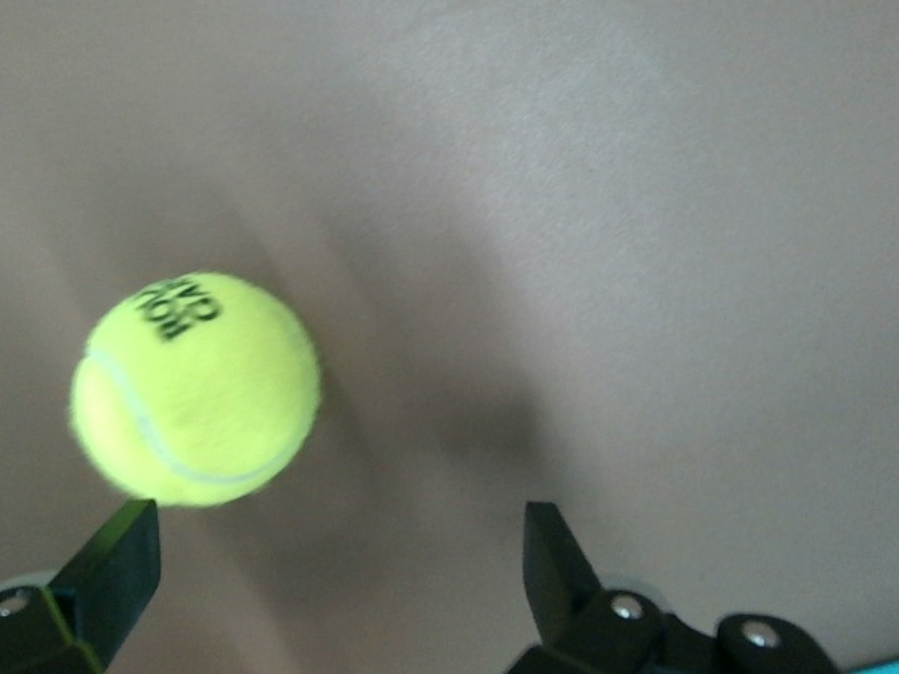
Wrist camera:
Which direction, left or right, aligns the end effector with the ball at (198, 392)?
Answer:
left
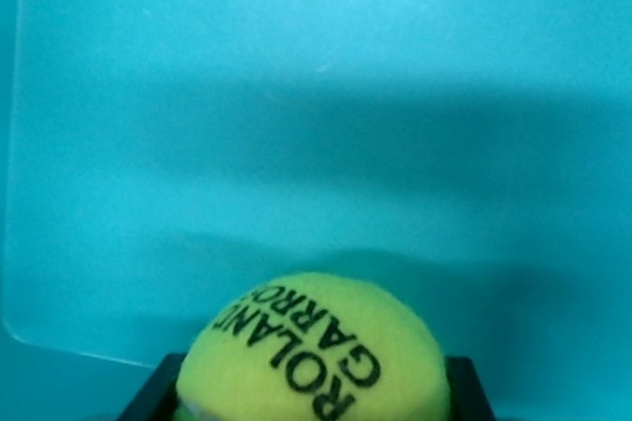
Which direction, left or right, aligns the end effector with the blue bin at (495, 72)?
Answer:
right
